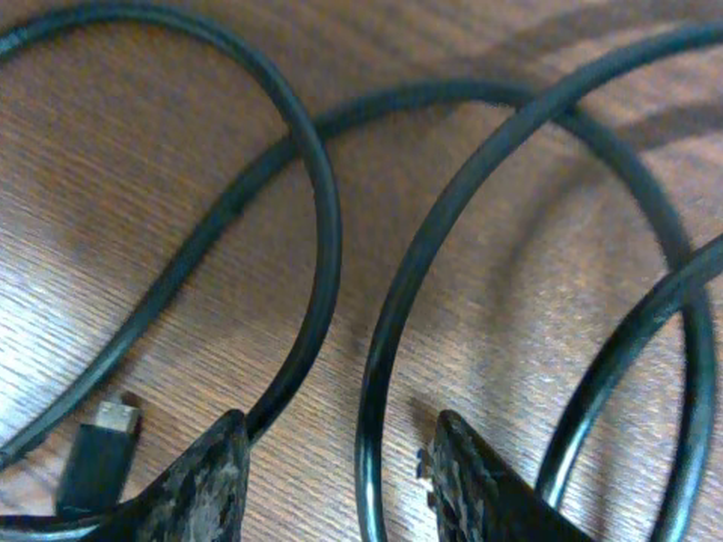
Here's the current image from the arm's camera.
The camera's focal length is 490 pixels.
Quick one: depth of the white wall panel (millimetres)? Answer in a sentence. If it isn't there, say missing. missing
what's the real distance the spot at pixel [294, 502] to the small plug at pixel [100, 450]
Answer in millimetres. Tell me briefly. If it isn't there, say missing. Around 54 millimetres.
